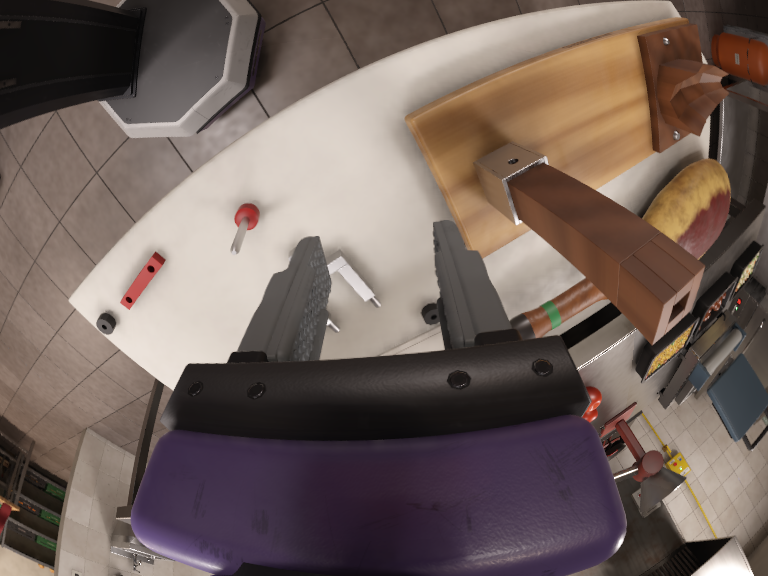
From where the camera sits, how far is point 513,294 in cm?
44.6

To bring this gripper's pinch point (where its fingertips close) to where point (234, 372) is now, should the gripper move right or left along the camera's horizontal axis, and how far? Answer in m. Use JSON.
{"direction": "left", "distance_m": 0.034}

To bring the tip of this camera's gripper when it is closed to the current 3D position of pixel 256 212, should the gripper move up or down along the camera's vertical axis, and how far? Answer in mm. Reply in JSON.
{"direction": "up", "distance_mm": 56}

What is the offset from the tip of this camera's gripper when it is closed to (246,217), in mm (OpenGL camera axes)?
(-127, 50, -126)

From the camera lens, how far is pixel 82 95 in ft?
1.143

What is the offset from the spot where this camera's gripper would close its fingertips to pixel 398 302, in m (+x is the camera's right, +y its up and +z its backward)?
(0.021, -0.035, -0.253)

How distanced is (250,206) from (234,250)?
0.231 feet

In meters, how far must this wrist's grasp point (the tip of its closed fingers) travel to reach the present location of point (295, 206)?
0.184

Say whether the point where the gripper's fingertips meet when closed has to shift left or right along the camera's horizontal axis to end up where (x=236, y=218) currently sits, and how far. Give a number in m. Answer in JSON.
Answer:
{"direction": "left", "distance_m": 0.138}

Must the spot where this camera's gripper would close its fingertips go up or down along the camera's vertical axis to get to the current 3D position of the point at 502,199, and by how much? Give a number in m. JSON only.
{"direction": "up", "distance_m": 0.062}

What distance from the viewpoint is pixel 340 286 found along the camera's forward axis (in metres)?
0.372

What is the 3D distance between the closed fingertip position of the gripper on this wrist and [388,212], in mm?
187

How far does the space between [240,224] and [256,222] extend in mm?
23

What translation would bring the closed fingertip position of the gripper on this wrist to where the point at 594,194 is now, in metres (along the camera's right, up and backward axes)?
(0.148, 0.048, -0.031)

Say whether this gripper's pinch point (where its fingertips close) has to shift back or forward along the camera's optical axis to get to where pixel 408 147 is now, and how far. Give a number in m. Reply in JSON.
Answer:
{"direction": "forward", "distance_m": 0.139}

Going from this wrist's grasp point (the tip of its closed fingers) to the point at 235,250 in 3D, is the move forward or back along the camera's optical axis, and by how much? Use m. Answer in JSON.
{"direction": "forward", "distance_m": 0.080}

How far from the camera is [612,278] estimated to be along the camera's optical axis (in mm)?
157

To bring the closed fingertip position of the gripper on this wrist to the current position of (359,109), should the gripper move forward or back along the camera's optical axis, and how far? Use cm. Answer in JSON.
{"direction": "forward", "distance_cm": 10.7}

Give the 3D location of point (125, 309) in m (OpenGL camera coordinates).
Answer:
(-0.330, -0.027, -0.317)
